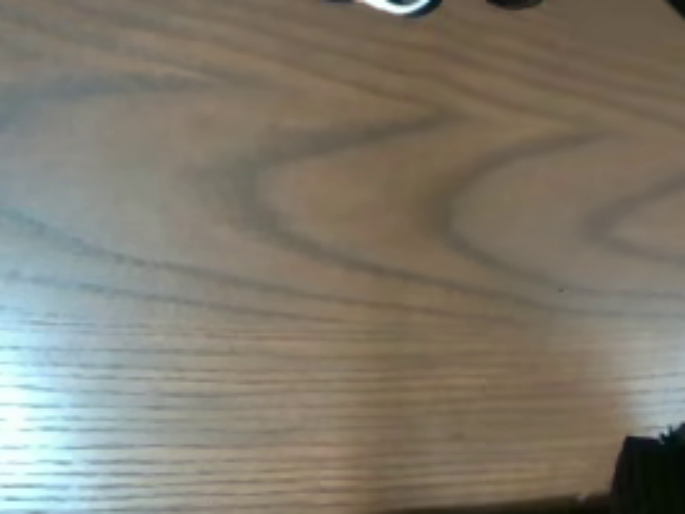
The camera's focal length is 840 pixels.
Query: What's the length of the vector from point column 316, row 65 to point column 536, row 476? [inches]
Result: 10.4 in
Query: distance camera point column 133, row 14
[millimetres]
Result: 283 mm
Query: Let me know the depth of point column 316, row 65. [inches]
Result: 12.7 in
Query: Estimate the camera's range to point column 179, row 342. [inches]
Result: 13.3 in
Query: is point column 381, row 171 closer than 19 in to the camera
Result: Yes
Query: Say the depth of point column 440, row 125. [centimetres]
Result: 36.1 cm
